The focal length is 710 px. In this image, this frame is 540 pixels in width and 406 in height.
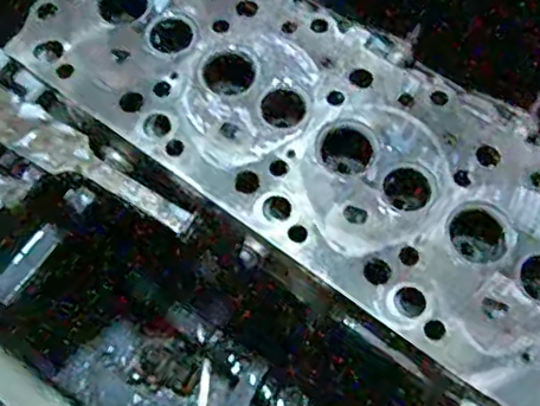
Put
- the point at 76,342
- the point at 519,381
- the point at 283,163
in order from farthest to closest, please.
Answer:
the point at 76,342, the point at 283,163, the point at 519,381

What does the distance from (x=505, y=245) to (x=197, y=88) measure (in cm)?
23.3

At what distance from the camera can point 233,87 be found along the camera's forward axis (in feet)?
1.64

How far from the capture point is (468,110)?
19.62 inches

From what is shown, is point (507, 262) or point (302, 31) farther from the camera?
point (302, 31)

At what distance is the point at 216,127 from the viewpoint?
1.604 ft

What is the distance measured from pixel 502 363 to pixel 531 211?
0.10 m

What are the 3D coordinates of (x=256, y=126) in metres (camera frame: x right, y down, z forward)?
(-0.009, -0.053, 0.489)

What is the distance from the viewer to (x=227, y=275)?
2.960 ft

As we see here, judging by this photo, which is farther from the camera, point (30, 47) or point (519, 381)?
point (30, 47)

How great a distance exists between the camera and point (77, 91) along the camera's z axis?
0.50 metres

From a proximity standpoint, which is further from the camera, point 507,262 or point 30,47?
point 30,47

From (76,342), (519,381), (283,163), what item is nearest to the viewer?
(519,381)

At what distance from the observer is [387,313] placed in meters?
0.44

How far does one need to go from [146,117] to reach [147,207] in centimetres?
6.3

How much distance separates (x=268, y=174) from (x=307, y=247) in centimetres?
5.7

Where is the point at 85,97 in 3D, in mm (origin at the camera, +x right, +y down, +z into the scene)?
(-130, -75, 496)

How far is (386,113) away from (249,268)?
1.469 ft

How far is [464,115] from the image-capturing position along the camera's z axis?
0.49 meters

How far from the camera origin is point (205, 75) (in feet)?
1.65

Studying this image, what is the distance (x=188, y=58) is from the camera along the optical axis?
510mm

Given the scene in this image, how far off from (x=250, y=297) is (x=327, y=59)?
455mm

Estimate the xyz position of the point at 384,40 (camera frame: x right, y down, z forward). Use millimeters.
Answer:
(84, -119, 518)
